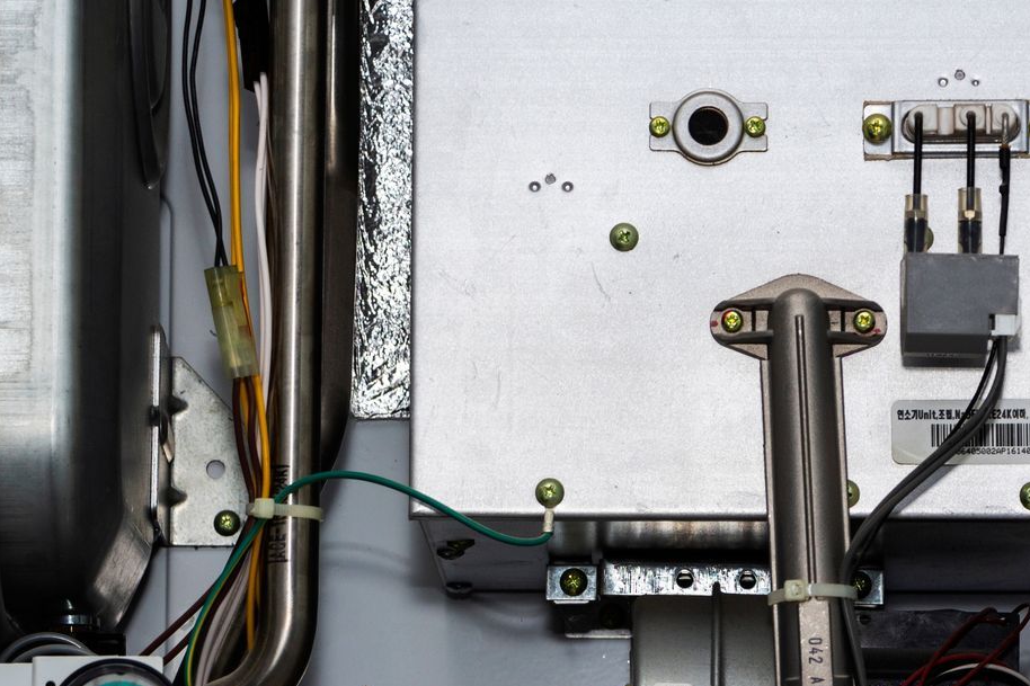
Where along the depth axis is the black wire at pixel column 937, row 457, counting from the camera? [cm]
~77.0 cm

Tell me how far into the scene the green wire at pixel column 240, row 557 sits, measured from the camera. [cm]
~81.6 cm

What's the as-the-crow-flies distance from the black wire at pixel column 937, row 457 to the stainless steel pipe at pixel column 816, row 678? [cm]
~8.1 cm

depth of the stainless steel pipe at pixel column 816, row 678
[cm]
~74.1 cm

